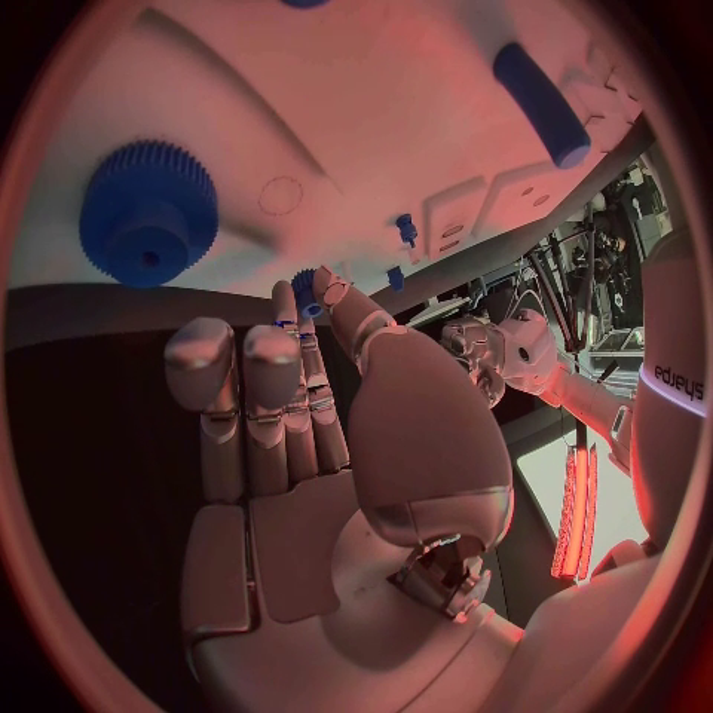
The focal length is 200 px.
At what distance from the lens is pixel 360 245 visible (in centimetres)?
16.5

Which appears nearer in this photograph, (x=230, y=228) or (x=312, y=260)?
(x=230, y=228)

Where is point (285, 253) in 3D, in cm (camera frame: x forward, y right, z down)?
(13.4, -4.7, -6.0)

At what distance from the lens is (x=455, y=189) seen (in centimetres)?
11.9

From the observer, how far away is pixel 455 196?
0.122m

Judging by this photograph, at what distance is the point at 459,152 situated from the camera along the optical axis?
0.085 meters

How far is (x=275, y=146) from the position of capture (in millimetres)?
59

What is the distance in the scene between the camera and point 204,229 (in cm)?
6.1

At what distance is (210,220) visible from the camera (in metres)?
0.061

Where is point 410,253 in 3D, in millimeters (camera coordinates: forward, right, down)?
(198, 63, -88)

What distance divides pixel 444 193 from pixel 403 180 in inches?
1.79

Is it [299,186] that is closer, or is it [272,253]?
[299,186]

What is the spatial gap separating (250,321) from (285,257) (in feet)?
0.462

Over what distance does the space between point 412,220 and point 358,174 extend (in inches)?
3.50

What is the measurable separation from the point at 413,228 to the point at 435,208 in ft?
0.071

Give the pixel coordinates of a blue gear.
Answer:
(147, 210)

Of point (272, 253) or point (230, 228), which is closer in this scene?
point (230, 228)

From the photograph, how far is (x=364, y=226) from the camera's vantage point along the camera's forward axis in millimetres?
139
